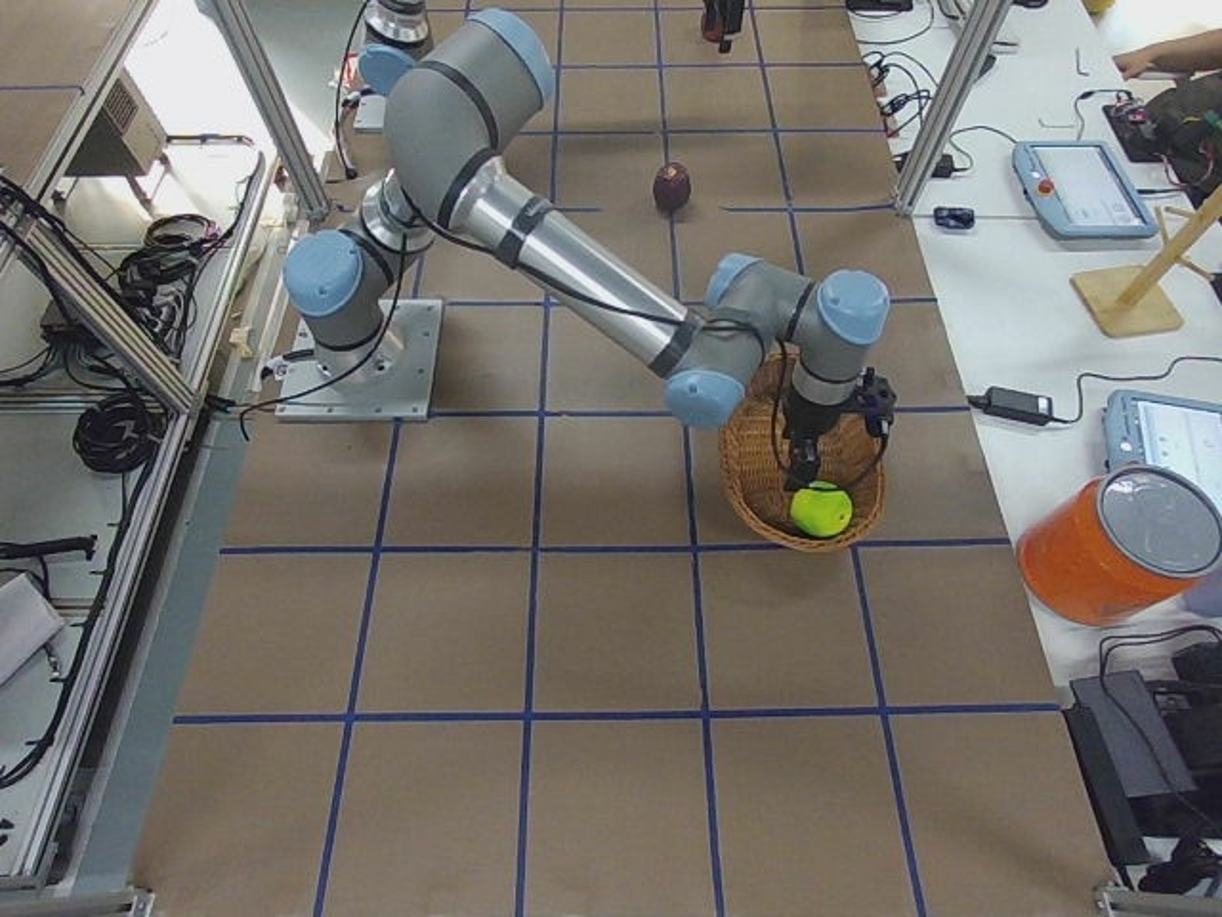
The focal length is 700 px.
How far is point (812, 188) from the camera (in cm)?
145.1
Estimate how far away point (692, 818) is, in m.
0.88
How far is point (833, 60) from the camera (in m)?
1.68
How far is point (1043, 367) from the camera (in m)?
1.31
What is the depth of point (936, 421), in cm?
116.4
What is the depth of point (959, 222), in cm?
149.6
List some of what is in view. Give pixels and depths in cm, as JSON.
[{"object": "blue teach pendant tablet", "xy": [1077, 191], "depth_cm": 151.6}, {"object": "orange plastic bucket", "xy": [1121, 543], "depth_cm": 91.9}, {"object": "black power adapter", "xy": [1005, 404], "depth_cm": 125.3}, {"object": "wooden stand", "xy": [1125, 302], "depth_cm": 136.6}, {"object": "aluminium frame post", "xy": [980, 39], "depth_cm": 109.9}]
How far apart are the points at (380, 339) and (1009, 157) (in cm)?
143.3
